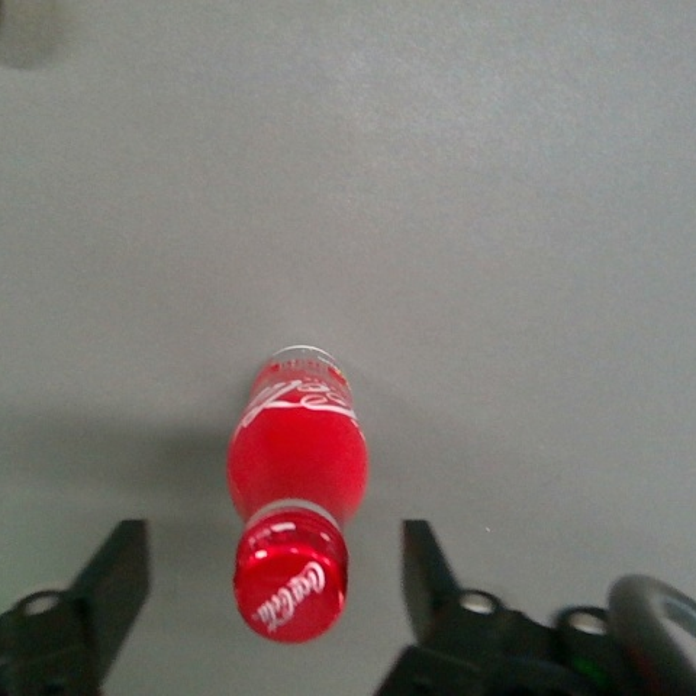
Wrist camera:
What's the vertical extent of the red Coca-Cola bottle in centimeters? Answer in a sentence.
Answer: It's 18.7 cm tall.
